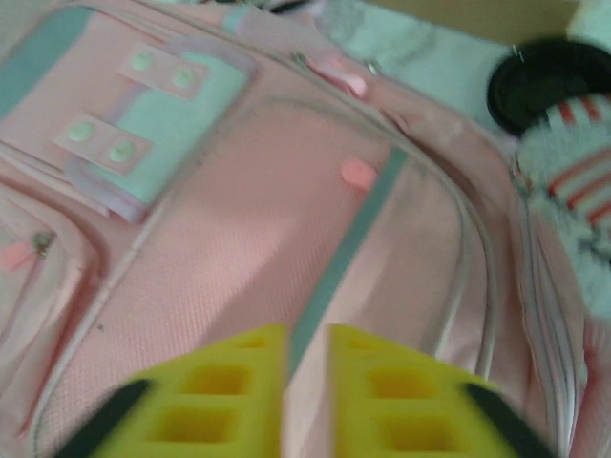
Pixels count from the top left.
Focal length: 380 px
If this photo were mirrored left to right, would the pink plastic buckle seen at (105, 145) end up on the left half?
no
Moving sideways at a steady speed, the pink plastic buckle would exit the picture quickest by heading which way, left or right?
left
